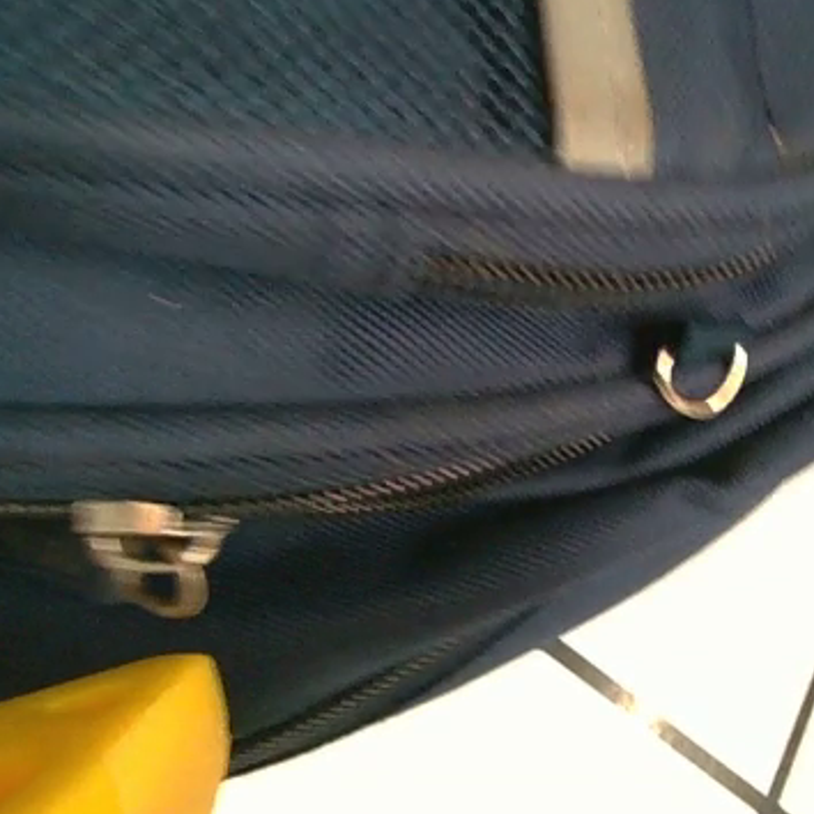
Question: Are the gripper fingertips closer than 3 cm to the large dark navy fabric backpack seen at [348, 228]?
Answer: No

